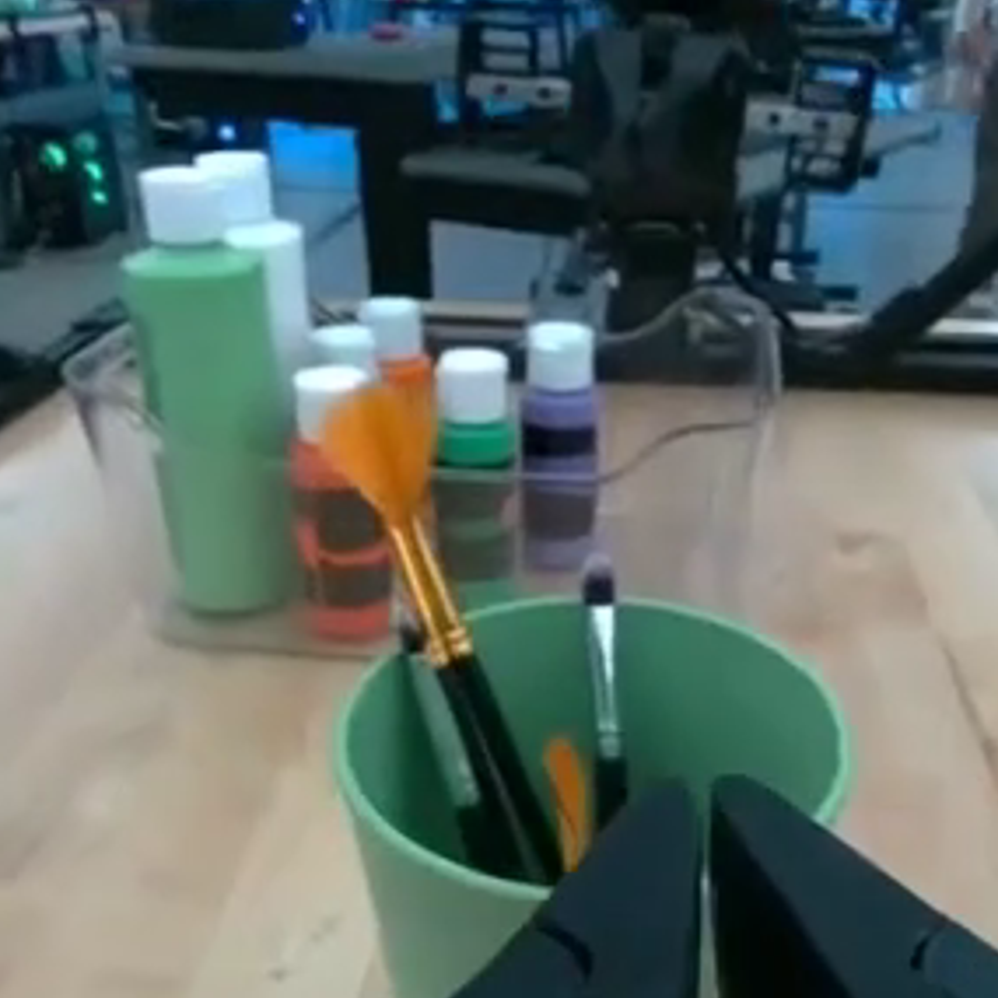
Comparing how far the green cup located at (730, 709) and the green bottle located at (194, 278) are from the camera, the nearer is the green cup.
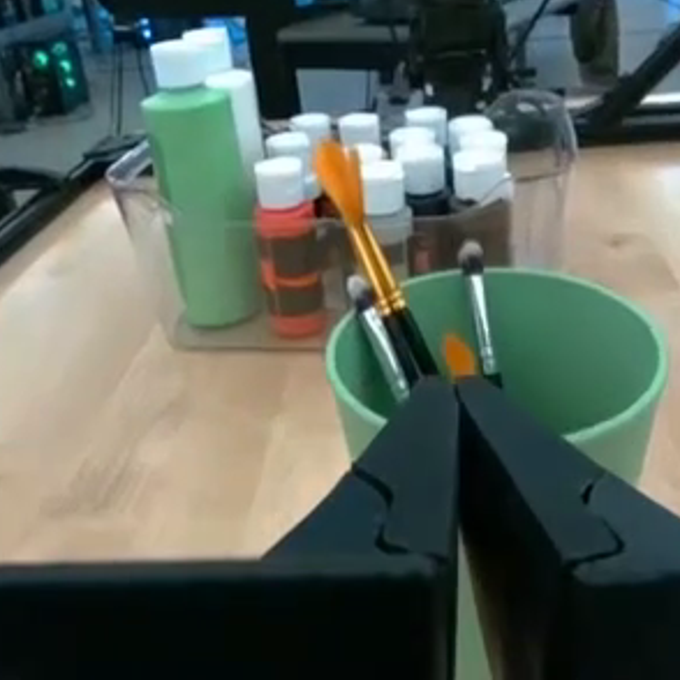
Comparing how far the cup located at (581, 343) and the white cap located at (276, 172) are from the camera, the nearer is the cup.
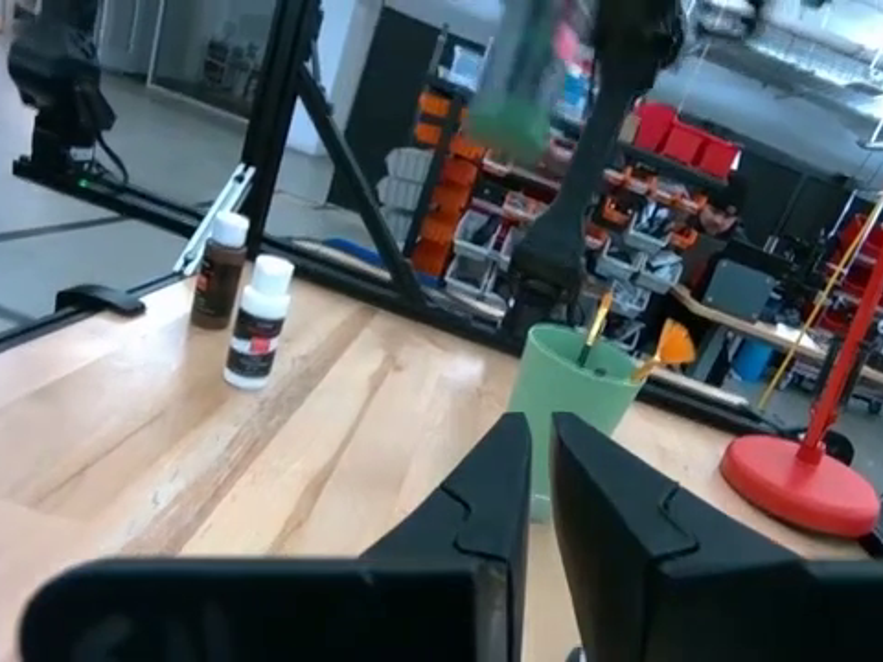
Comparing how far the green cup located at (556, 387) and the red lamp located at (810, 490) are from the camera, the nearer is the green cup.
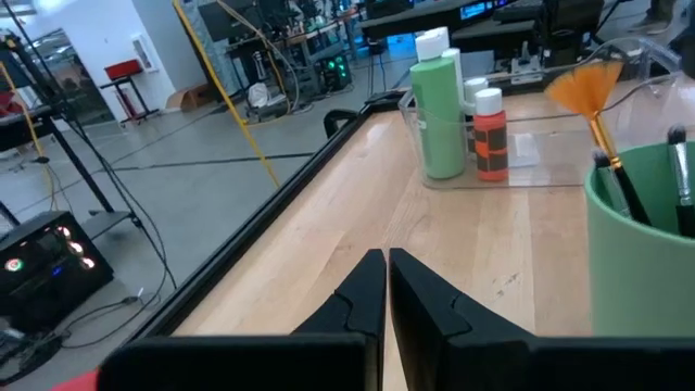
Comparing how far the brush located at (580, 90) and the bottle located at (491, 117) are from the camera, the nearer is the brush.
